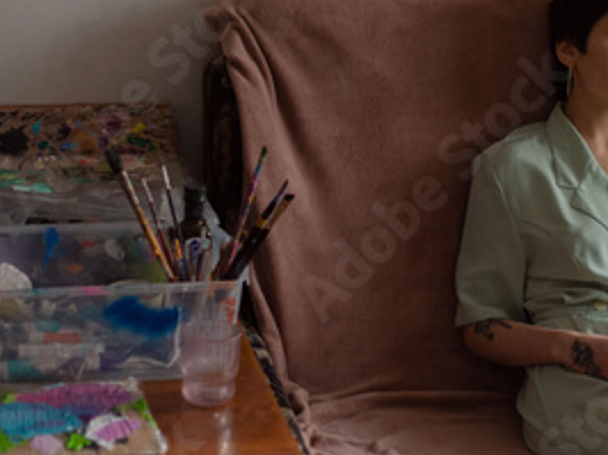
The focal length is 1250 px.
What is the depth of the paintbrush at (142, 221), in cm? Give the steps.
Edges: (107, 146), (174, 281)
Physical span across the line of sight: about 19.9 cm
Apparent span = sqrt((174 - 107)^2 + (281 - 146)^2) = 151 px
Distance from the camera = focal length * physical span / apparent span = 1250 * 19.9 / 151 = 164.7 cm
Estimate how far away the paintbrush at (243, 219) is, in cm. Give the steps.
Edges: (268, 147), (218, 278)
Physical span across the line of sight: about 19.7 cm
Apparent span = sqrt((268 - 218)^2 + (278 - 147)^2) = 140 px
Distance from the camera = focal length * physical span / apparent span = 1250 * 19.7 / 140 = 175.9 cm
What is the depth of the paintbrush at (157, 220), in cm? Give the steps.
Edges: (144, 177), (172, 273)
Physical span across the line of sight: about 13.5 cm
Apparent span = sqrt((172 - 144)^2 + (273 - 177)^2) = 100 px
Distance from the camera = focal length * physical span / apparent span = 1250 * 13.5 / 100 = 168.8 cm
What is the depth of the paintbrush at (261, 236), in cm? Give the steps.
Edges: (286, 193), (227, 281)
Physical span across the line of sight: about 14.4 cm
Apparent span = sqrt((286 - 227)^2 + (281 - 193)^2) = 106 px
Distance from the camera = focal length * physical span / apparent span = 1250 * 14.4 / 106 = 169.8 cm
